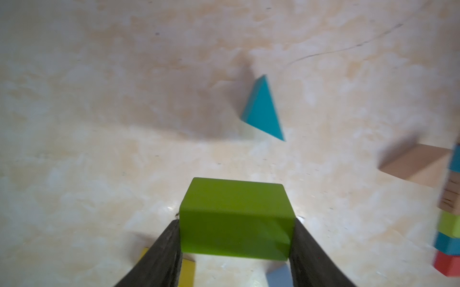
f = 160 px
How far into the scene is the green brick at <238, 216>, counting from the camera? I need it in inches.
3.2 inches
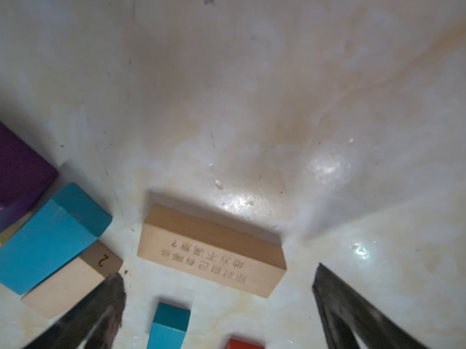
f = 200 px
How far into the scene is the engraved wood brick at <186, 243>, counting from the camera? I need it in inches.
3.9 inches
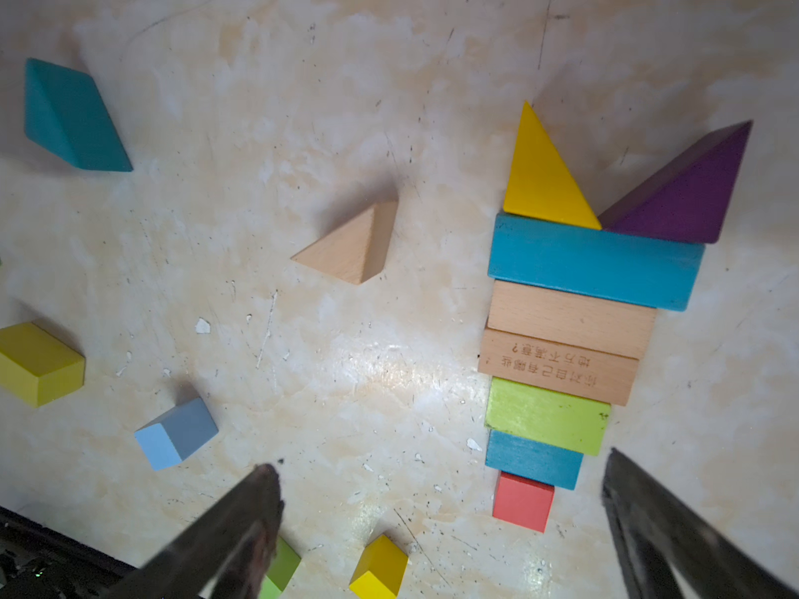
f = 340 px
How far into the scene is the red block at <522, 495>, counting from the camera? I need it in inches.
7.5 inches
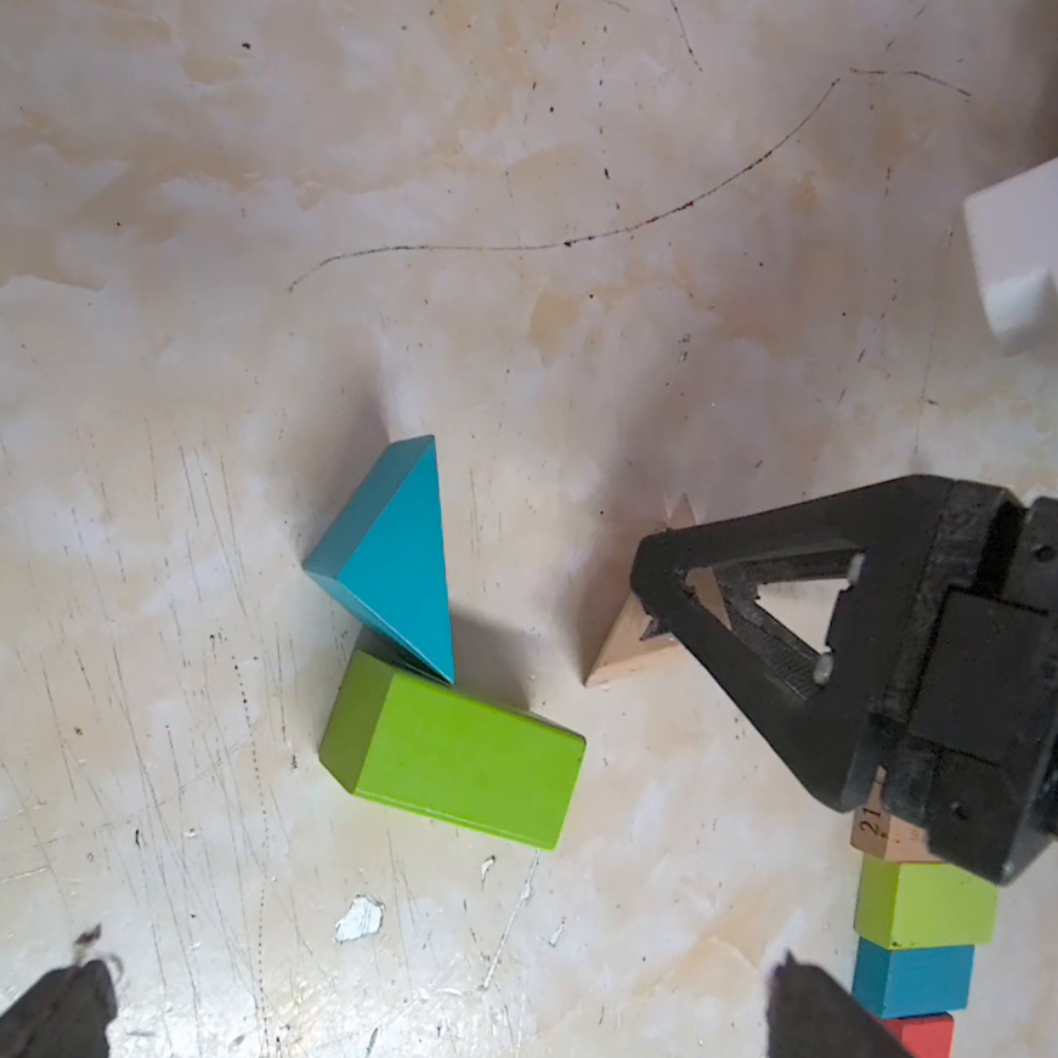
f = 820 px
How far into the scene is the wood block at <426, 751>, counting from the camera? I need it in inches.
7.7 inches
